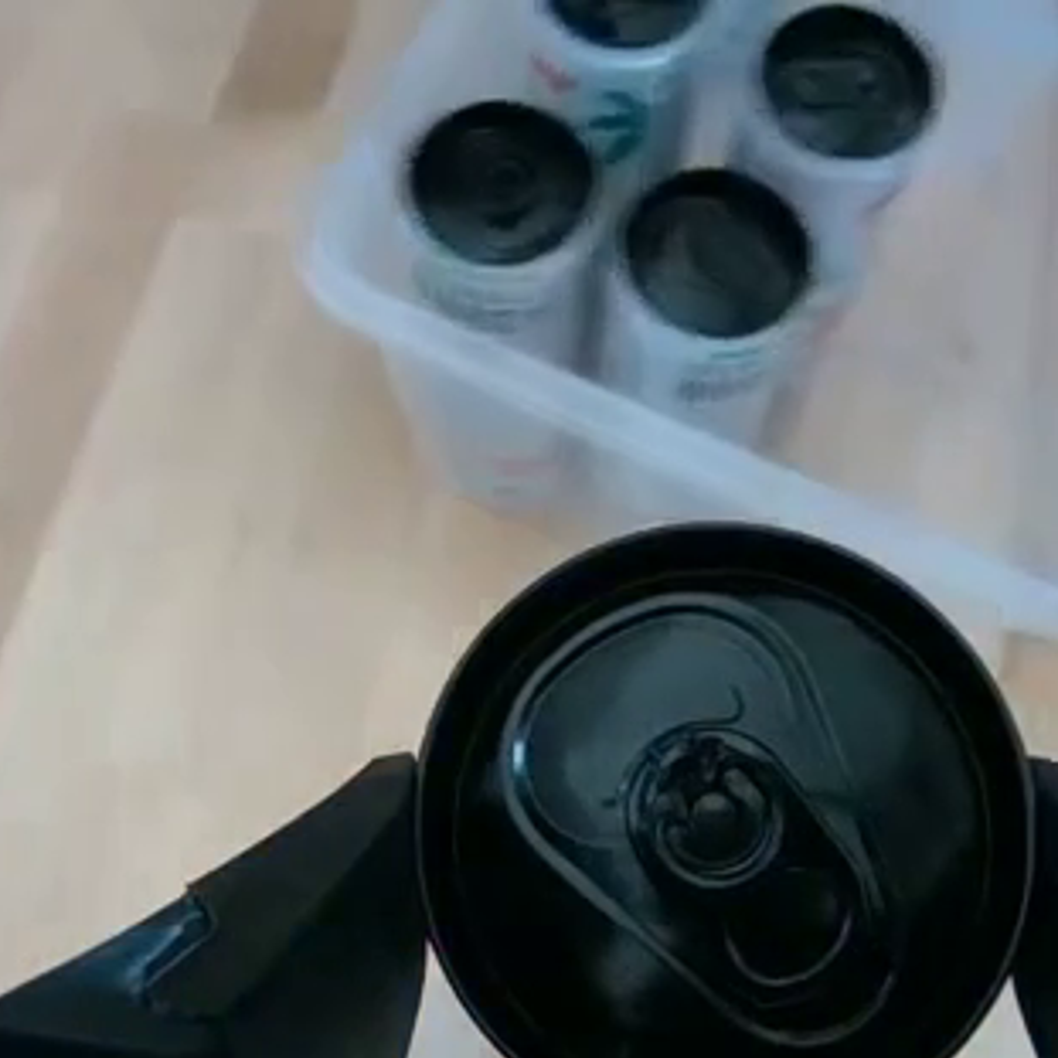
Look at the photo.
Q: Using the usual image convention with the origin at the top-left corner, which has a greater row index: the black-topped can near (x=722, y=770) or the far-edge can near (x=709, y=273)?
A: The black-topped can.
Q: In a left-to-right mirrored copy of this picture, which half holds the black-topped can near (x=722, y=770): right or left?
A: Left.
